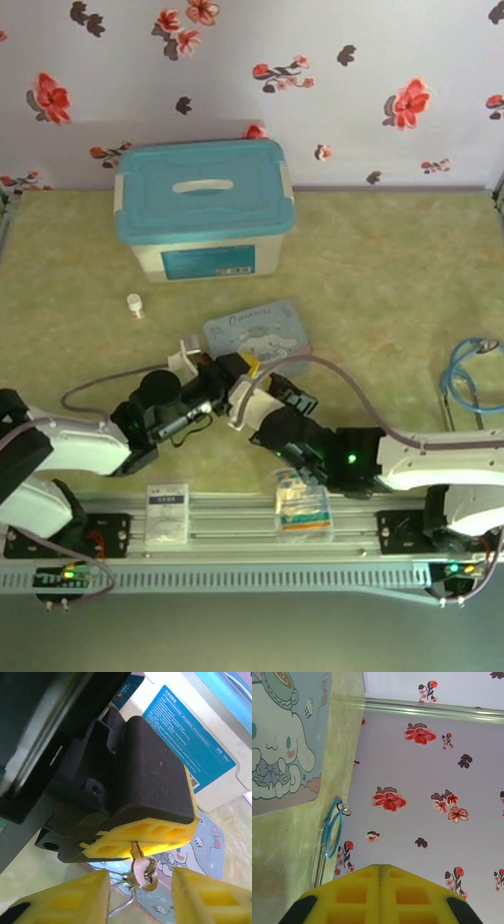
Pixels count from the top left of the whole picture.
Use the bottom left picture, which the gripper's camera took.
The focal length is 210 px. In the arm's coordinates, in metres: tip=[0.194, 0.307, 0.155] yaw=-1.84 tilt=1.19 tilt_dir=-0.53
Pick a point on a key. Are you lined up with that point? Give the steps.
Key: pixel (142, 870)
Spot straight below the gripper: (140, 878)
Gap right in the picture: about -0.001 m
Gap up in the picture: about 0.002 m
Picture right, in the arm's axes = (cos(yaw), sin(yaw)) = (cos(-1.84), sin(-1.84)) = (-0.266, -0.964)
Picture up, in the arm's axes = (-sin(yaw), cos(yaw)) = (0.964, -0.266)
Move = gap right * picture right + gap up * picture up = -0.001 * (-0.266, -0.964) + 0.002 * (0.964, -0.266) = (0.002, 0.000) m
Goal = tip + move = (0.194, 0.307) + (0.002, 0.000) = (0.196, 0.307) m
Distance to move = sqrt(0.002^2 + 0.000^2) = 0.002 m
Lined up (within 0.02 m)? 0.002 < 0.02, so yes
